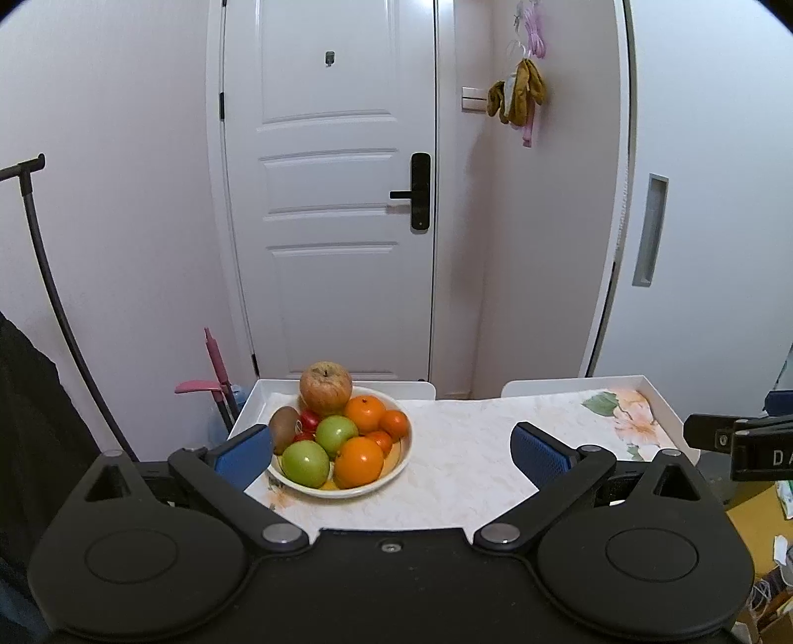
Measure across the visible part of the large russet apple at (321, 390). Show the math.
Actual span ≈ 6.9 cm
Edge pixels: (299, 390), (352, 390)
Span in pixels = 352 - 299 = 53 px
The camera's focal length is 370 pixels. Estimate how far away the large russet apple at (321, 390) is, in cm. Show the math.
Depth = focal length × actual span / span in pixels = 370 × 6.9 / 53 = 48.2 cm
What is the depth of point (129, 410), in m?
0.766
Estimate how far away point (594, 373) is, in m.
0.629
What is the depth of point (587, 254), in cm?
57.9
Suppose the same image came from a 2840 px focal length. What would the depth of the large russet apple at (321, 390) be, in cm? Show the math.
Depth = focal length × actual span / span in pixels = 2840 × 6.9 / 53 = 369.7 cm
